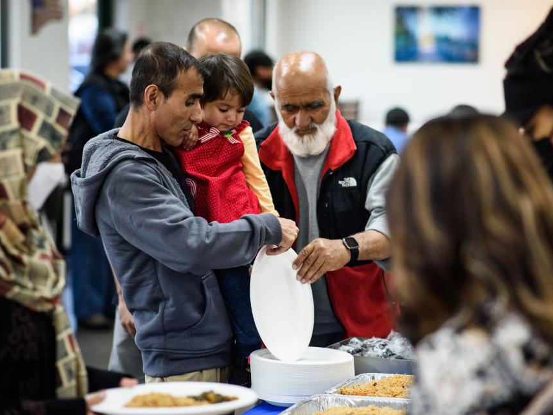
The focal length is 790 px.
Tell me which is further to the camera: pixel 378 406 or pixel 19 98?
pixel 378 406

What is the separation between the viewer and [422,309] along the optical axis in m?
1.30

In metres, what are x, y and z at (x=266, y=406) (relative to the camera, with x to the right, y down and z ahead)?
(-0.03, 0.60, 2.42)

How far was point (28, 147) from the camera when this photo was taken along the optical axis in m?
1.63

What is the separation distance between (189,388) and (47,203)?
176 inches

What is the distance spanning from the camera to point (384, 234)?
2.73 meters

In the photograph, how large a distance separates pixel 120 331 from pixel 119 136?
96cm

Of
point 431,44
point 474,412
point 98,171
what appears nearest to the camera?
point 474,412

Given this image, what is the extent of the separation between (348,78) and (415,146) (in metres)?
9.74

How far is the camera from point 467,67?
10544 millimetres

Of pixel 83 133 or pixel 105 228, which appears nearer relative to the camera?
pixel 105 228

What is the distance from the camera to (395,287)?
1.38 meters

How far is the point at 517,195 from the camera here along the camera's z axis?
1239mm

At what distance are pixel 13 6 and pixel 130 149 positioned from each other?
435 centimetres

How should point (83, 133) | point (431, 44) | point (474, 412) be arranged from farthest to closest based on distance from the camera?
point (431, 44)
point (83, 133)
point (474, 412)

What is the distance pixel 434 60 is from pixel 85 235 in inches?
249

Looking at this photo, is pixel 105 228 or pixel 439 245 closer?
pixel 439 245

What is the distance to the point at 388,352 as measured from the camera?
2.67 metres

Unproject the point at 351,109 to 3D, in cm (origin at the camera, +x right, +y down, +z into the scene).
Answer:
(97, -127, 1030)

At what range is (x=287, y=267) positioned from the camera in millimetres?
2541

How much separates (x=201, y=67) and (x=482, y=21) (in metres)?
8.81

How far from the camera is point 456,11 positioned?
34.4 feet

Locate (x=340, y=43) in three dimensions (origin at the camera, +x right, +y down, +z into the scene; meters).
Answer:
(0.88, -2.24, 10.87)
